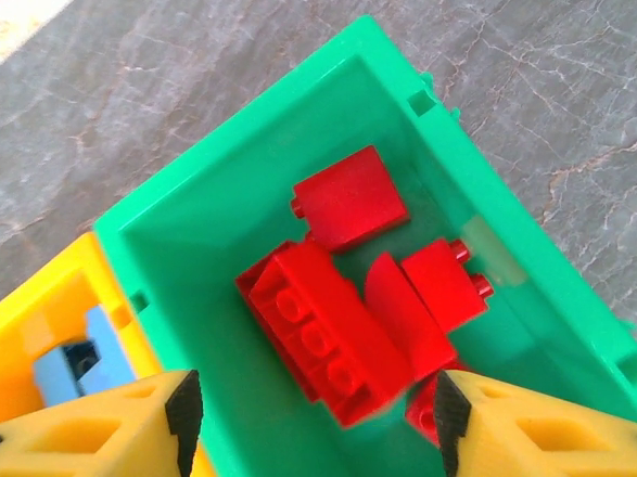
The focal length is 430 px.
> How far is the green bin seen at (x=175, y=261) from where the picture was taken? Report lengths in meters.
0.166 meters
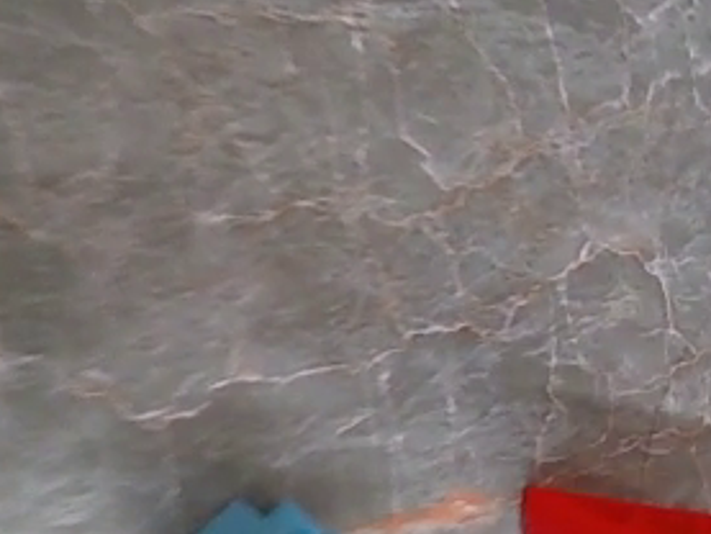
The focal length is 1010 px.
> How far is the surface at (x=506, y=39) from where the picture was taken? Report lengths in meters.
0.176 meters
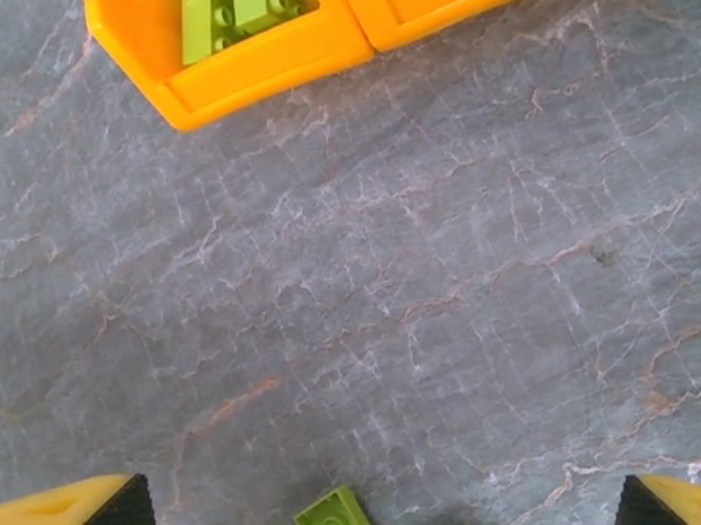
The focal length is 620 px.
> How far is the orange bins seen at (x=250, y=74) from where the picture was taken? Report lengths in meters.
0.298 meters
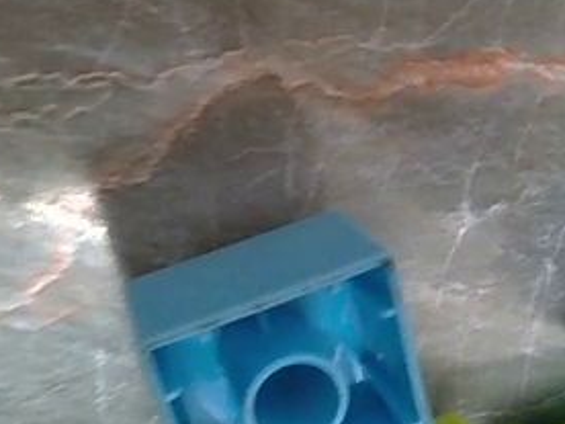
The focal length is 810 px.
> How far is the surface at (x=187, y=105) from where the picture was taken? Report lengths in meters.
0.102 meters
